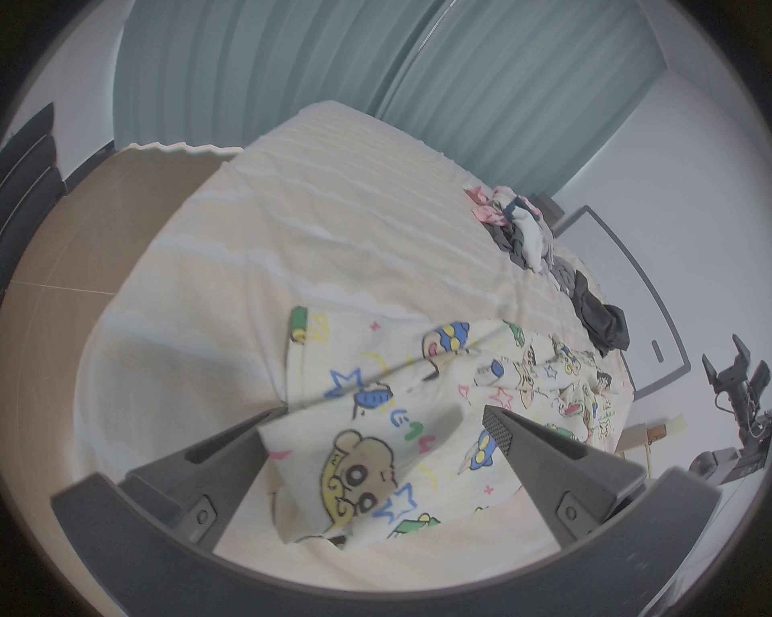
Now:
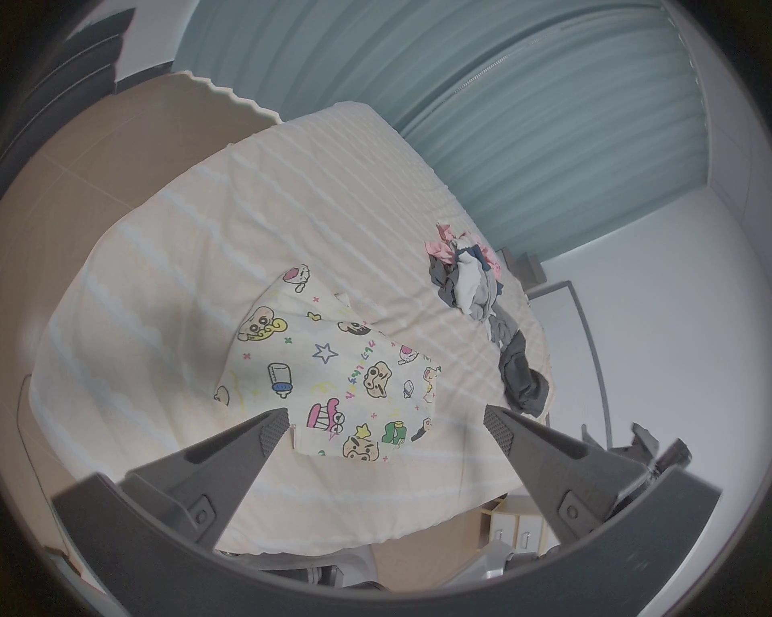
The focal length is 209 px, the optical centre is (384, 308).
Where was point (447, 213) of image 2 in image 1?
[462, 177]
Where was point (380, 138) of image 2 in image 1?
[367, 124]
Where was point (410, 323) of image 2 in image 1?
[517, 301]
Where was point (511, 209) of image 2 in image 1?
[507, 154]
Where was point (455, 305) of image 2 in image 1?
[527, 266]
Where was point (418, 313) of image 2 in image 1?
[515, 287]
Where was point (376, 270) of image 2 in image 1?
[464, 253]
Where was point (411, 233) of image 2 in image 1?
[458, 205]
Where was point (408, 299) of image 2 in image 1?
[501, 275]
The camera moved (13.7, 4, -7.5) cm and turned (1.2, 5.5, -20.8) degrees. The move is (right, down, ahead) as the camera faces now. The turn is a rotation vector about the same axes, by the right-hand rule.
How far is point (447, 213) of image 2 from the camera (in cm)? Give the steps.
Match in image 1: (462, 177)
Lens distortion: too large to triangulate
Depth by eye ≈ 88.8 cm
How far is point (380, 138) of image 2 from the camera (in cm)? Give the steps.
Match in image 1: (367, 124)
Lens distortion: too large to triangulate
Depth by eye ≈ 71.0 cm
